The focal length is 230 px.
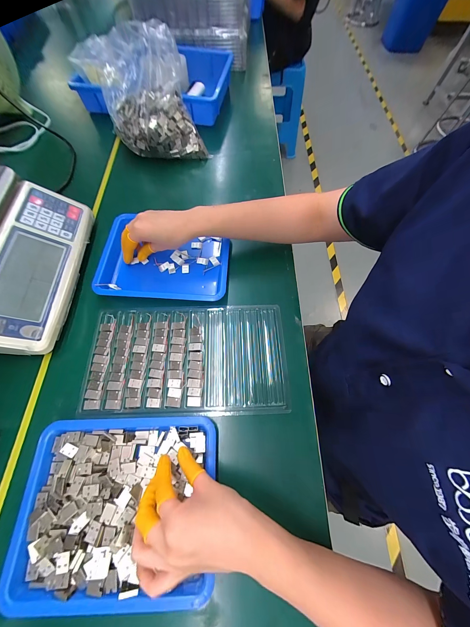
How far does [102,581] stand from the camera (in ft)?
0.769

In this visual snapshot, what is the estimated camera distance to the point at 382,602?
201 mm

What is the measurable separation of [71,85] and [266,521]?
93.3cm

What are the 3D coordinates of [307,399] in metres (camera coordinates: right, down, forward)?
(0.101, 0.121, 0.321)

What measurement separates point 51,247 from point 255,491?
1.538 feet

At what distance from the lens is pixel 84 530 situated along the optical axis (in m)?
0.256

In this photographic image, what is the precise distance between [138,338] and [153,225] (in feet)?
0.566

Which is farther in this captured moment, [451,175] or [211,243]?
[211,243]

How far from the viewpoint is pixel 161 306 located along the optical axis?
388mm

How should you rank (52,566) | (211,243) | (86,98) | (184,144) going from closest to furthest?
(52,566) → (211,243) → (184,144) → (86,98)

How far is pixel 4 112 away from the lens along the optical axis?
0.547 meters

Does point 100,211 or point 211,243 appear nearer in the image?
point 211,243

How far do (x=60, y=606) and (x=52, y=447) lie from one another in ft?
0.482

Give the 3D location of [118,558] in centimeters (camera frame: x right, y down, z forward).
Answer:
(-12.2, 25.7, 24.3)

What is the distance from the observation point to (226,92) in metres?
0.687

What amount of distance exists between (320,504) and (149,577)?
0.622 feet

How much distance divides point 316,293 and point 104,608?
1.358 meters

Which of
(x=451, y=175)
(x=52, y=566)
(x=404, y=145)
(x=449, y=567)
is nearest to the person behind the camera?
(x=449, y=567)

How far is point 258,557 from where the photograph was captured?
0.661ft

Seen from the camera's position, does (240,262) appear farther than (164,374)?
Yes

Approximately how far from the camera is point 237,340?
36.6 centimetres

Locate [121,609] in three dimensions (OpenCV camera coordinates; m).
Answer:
(-0.111, 0.291, 0.227)

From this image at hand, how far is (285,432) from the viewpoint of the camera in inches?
12.28
